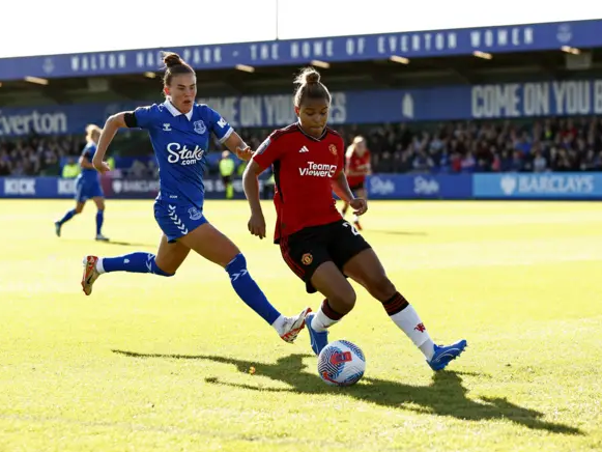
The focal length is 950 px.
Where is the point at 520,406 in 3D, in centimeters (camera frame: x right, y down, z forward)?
(120, 98, 516)

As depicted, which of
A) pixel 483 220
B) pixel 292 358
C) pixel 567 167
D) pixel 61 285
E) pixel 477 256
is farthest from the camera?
pixel 567 167

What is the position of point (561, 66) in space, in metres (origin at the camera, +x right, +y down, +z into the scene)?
(10.82, -6.62, 39.45)

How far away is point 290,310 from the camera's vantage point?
9.22 m

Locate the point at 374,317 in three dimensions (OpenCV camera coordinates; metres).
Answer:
(0.67, 0.84, 8.66)

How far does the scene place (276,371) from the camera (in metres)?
6.28

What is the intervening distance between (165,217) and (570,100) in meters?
34.1

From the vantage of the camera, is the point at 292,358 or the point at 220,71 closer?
the point at 292,358

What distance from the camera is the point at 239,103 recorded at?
46.2 m

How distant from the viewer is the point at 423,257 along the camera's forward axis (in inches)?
560

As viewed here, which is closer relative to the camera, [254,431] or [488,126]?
[254,431]

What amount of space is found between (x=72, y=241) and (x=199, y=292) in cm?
795

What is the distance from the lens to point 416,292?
33.8ft

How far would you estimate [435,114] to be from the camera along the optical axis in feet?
137

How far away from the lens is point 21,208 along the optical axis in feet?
109

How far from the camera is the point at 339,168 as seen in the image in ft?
22.3

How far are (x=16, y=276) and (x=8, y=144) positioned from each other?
4180 centimetres

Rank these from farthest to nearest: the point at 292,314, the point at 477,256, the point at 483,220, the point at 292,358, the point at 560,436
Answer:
1. the point at 483,220
2. the point at 477,256
3. the point at 292,314
4. the point at 292,358
5. the point at 560,436

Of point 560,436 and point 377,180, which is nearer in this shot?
point 560,436

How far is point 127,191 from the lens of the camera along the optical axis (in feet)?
146

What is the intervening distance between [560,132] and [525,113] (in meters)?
1.71

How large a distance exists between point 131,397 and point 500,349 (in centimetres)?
286

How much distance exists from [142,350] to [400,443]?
308 cm
